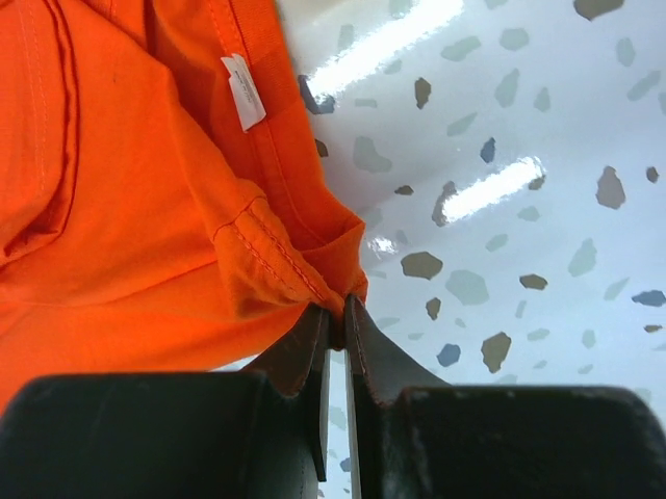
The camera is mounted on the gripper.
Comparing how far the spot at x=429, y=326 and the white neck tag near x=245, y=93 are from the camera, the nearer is the white neck tag near x=245, y=93.
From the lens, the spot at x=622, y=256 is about 19.9 centimeters away.
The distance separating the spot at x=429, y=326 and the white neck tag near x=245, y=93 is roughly 15.2 centimeters.
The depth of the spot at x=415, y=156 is 19.6 centimeters.
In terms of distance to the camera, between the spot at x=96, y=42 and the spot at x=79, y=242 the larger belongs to the spot at x=79, y=242.
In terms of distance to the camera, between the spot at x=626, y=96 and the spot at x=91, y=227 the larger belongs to the spot at x=91, y=227.
